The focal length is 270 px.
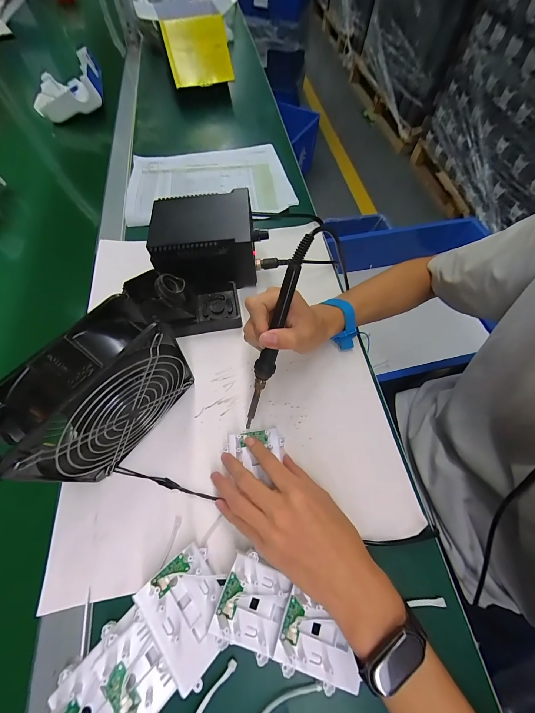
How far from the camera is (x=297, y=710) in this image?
0.737 ft

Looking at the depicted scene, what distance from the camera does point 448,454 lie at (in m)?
0.416

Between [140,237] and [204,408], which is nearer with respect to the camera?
[204,408]

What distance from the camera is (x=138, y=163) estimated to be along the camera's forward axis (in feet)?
1.784

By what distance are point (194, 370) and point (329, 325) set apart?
18.7 cm

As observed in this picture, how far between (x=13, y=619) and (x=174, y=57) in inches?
48.49

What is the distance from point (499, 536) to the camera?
345mm

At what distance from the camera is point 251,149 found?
0.562 meters

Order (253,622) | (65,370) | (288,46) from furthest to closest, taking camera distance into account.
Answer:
(288,46) → (253,622) → (65,370)

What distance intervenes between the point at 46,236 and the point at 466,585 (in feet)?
3.158

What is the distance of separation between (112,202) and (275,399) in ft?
2.260

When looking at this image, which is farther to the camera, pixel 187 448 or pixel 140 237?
pixel 140 237

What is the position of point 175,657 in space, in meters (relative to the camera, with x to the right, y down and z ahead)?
(-0.074, 0.241, 0.214)

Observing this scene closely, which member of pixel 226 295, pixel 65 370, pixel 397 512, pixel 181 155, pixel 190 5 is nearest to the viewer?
pixel 65 370

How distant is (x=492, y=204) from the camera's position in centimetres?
107.2

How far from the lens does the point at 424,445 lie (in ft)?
1.444

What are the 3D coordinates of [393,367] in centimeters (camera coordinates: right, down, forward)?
(32.8, 2.9, 69.4)

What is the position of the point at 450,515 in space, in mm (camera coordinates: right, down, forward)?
(281, 245, 409)

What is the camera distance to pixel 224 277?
39.6cm

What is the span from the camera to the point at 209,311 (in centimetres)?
39.3

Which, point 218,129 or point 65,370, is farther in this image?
point 218,129

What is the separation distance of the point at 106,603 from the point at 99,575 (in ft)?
0.082

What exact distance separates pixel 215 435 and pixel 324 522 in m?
0.154
